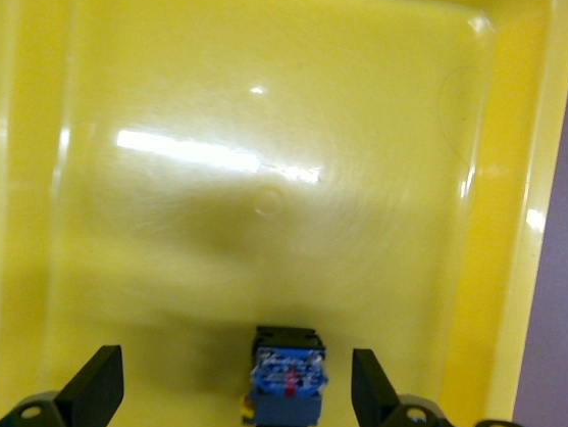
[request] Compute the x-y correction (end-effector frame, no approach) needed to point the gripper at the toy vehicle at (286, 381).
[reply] Roughly 2.0 centimetres to the right and 2.0 centimetres down.
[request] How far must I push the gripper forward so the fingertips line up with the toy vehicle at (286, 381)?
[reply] I'd say 1.8 centimetres.
